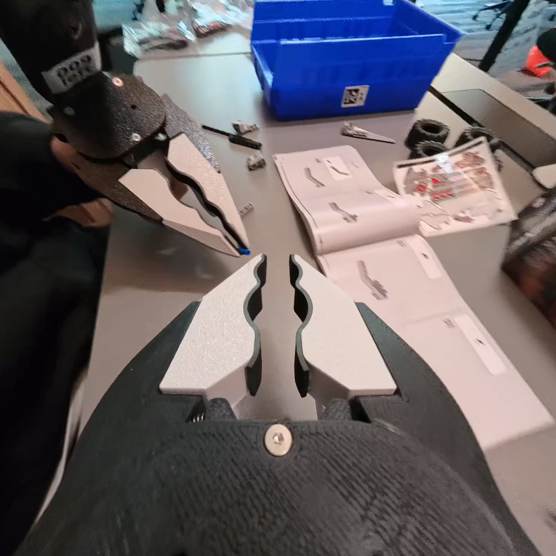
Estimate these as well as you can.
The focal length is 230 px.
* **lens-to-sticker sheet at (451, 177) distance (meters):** 0.303
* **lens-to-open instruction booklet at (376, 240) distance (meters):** 0.263
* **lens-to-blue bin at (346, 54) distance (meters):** 0.332
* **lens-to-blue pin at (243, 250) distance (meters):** 0.200
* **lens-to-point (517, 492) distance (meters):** 0.160
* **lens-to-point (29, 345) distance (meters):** 0.207
